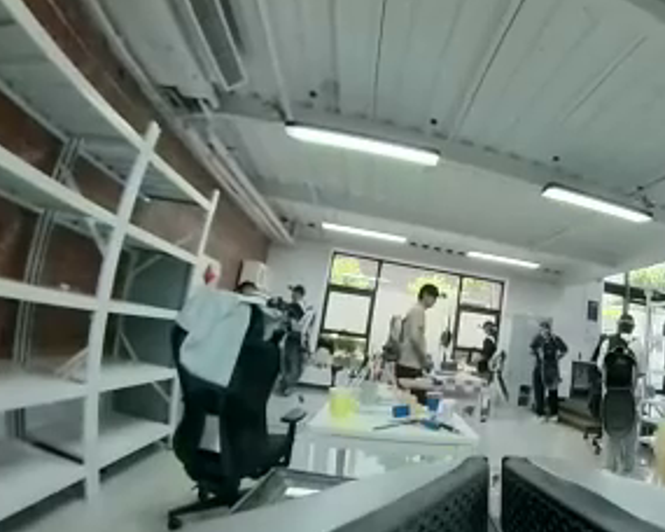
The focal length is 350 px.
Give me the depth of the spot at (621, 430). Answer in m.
It's roughly 2.346 metres from the lens.

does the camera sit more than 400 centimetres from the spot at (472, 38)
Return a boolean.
false

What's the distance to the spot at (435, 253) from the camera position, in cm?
Approximately 512.5 centimetres.

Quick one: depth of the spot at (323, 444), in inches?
It's roughly 46.2 inches from the lens.

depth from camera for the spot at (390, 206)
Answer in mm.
That's 4821 millimetres.

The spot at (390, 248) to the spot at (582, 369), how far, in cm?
Around 344.4 centimetres.

